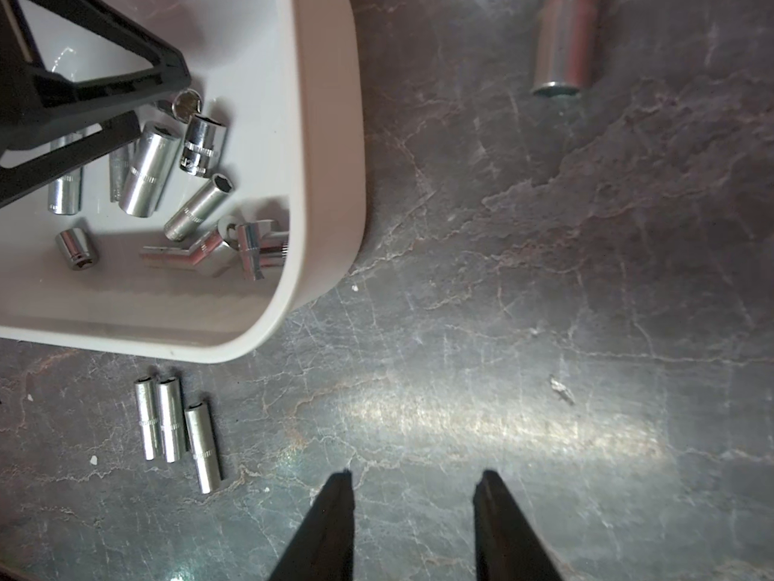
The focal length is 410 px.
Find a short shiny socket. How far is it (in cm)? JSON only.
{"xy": [204, 136], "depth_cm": 20.2}
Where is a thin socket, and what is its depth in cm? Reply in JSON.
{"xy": [212, 194], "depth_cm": 20.8}
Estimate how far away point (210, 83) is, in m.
0.211
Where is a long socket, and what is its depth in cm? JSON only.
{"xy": [168, 388], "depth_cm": 24.3}
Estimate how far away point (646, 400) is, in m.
0.151
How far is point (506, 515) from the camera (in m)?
0.078
